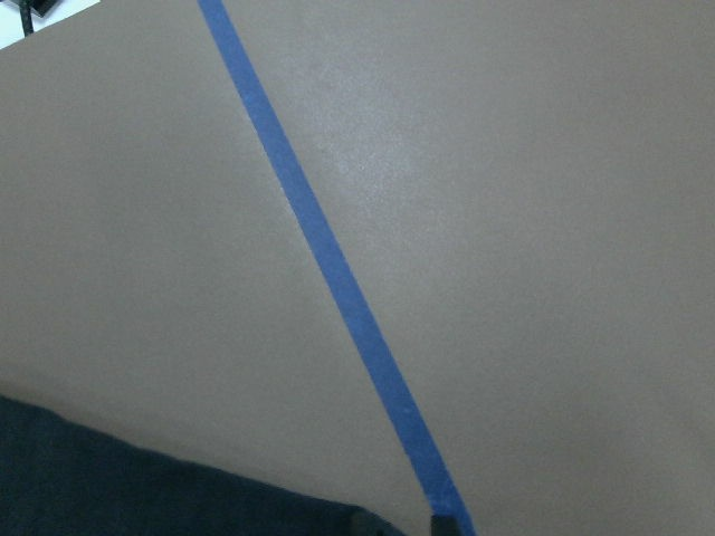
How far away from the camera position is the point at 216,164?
0.700 ft

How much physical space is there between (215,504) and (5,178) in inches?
6.50

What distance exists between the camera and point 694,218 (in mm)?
185

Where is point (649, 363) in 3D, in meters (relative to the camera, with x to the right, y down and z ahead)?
(0.097, 0.032, 0.172)

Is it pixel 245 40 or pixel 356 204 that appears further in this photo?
pixel 245 40

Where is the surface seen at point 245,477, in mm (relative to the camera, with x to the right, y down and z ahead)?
(-39, 72, 175)

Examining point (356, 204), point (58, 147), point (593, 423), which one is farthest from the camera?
point (58, 147)

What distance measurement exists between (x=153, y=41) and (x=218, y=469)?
7.40 inches

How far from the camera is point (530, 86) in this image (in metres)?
0.21

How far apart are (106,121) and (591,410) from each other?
0.736 feet

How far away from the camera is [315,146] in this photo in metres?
0.21

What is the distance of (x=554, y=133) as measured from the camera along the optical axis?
20.1 cm

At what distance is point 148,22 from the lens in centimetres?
24.0

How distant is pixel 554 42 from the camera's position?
0.21 metres

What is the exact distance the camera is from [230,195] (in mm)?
208

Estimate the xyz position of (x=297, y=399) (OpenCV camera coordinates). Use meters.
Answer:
(-0.021, 0.047, 0.181)

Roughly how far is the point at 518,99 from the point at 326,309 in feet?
0.37

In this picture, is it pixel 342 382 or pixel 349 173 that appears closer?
pixel 342 382

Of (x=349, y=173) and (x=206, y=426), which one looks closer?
(x=206, y=426)

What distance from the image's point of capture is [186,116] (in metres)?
0.22

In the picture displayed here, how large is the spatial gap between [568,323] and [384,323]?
63mm

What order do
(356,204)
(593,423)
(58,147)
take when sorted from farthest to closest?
(58,147) → (356,204) → (593,423)

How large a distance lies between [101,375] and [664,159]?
225 mm
